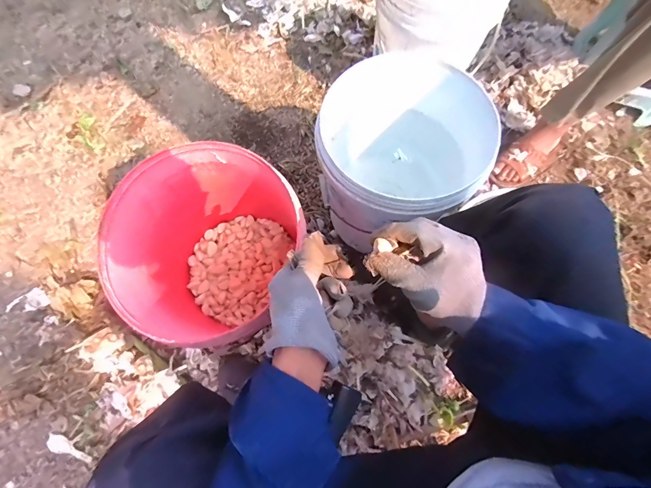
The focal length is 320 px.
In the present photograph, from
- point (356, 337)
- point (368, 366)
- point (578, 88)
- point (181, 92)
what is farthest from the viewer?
point (181, 92)

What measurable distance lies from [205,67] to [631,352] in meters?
1.19

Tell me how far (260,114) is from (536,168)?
0.82 m

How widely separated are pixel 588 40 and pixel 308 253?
148.2cm

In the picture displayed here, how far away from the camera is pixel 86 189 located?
882mm

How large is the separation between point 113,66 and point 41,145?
1.072ft

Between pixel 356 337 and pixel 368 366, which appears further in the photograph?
pixel 368 366

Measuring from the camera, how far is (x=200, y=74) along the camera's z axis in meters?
1.01

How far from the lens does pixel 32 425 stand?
2.278 feet

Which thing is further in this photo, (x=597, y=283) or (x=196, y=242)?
(x=196, y=242)

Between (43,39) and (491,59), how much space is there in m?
1.46

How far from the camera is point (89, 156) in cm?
91.3

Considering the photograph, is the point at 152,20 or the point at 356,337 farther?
the point at 152,20

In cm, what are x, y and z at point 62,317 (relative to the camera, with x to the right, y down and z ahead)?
(-63.0, 17.6, 76.3)

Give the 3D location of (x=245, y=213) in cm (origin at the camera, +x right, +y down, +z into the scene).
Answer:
(-19.3, -7.4, 77.0)

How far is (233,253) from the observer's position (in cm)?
73.8

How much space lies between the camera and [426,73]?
59.5cm

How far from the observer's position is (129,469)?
0.29 meters

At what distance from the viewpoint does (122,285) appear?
48.6 cm

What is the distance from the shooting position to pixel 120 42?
41.10 inches

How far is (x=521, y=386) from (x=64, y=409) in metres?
0.89

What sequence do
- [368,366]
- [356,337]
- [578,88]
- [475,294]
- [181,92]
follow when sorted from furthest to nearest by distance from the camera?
[181,92]
[578,88]
[368,366]
[356,337]
[475,294]

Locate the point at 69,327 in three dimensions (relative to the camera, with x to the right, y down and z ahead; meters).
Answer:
(-0.609, 0.198, 0.760)
